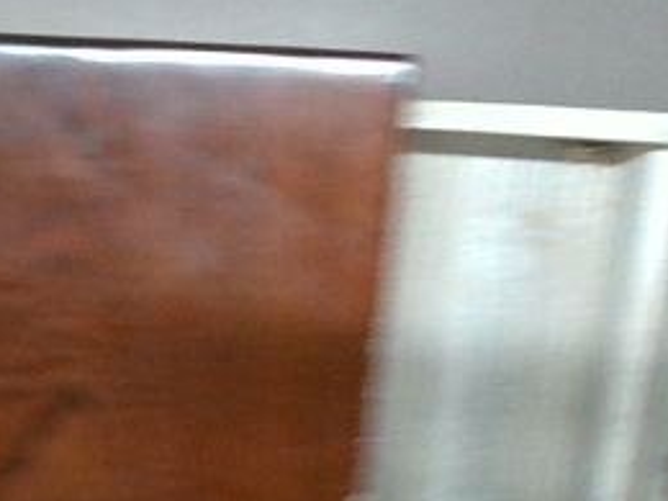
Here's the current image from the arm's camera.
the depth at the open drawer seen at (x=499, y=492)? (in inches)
17.7 inches.

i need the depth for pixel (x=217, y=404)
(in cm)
32.7 centimeters.

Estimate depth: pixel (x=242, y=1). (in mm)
518 millimeters.

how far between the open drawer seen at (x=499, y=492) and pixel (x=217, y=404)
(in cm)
17.5 centimeters.

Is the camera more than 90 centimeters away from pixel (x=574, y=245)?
No.

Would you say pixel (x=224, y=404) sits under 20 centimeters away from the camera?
No.

